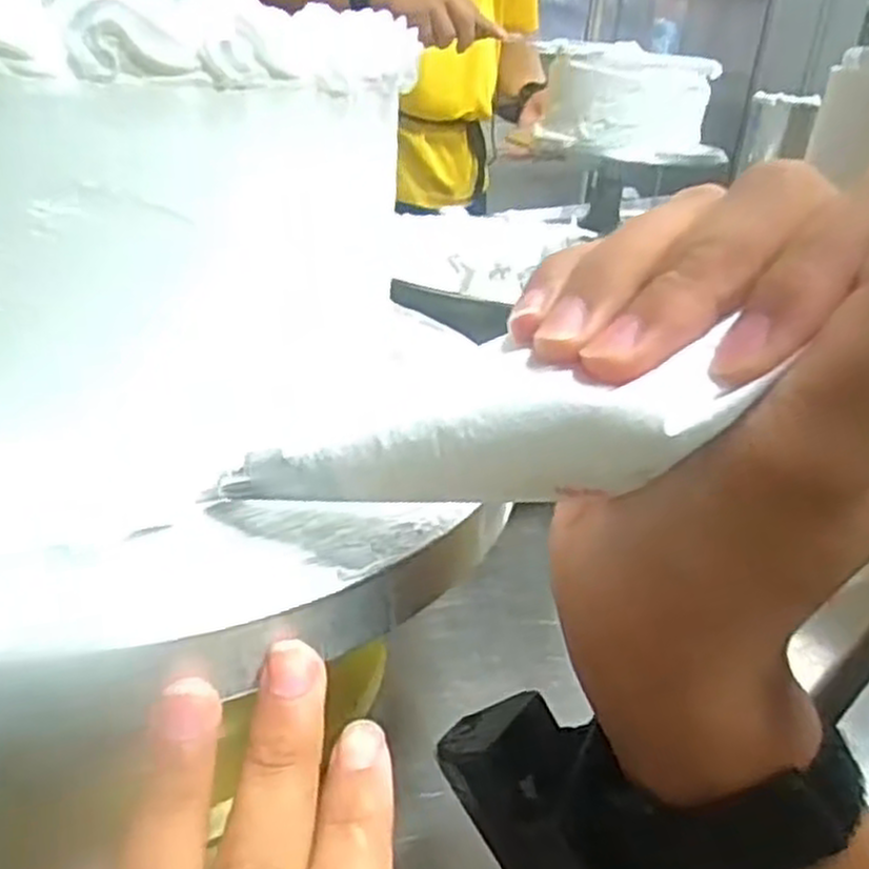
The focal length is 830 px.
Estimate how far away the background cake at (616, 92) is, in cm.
106.6
